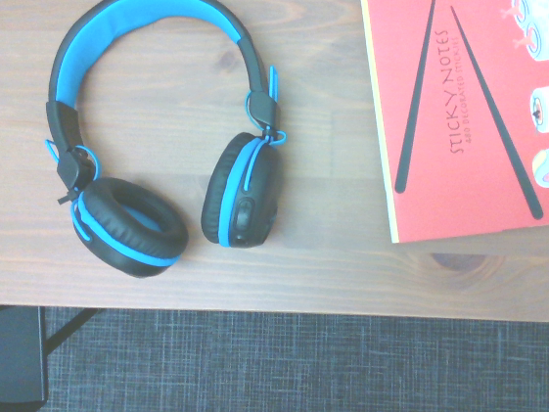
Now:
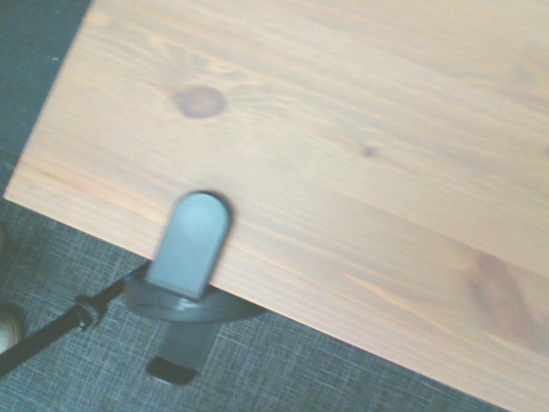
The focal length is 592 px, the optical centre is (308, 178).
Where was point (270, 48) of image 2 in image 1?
out of view
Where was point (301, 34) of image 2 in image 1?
[4, 46]
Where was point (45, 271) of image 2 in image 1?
out of view
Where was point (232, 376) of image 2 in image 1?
out of view
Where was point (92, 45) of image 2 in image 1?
out of view
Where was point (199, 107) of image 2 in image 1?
out of view
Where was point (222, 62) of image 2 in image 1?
out of view
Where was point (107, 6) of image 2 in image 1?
out of view
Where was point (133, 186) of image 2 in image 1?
out of view
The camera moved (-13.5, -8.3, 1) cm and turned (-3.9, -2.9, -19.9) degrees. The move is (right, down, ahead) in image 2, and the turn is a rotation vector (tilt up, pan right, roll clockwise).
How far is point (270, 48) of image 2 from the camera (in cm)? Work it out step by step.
In image 1: out of view, so can't triangulate
Estimated depth: about 40.5 cm
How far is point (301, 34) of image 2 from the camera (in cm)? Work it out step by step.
In image 1: (4, 46)
Lens distortion: small
With the camera's turn undone = (4, 46) rotated by (3.9, 2.9, 19.9) degrees = (103, -84)
Shift in x = 103 - 301 = -198 px
Pixels from centre = 103 - 308 = -205 px
Depth = (focal length * move right - pixels from centre * move ahead) / shift = (592 * (-13.5) - (-205) * 1) / (-198) = (-7992 - (-205)) / (-198) = -7787 / (-198) = 39.3 cm
